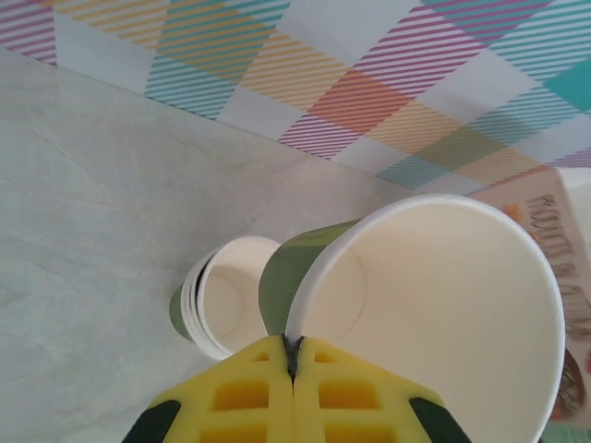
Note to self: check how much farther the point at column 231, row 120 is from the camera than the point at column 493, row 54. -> about 4.7in
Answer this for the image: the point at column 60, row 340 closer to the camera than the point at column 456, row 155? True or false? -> true
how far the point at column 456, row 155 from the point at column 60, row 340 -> about 20.4in
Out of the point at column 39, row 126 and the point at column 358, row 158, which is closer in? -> the point at column 39, row 126
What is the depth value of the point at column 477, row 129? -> about 17.7in
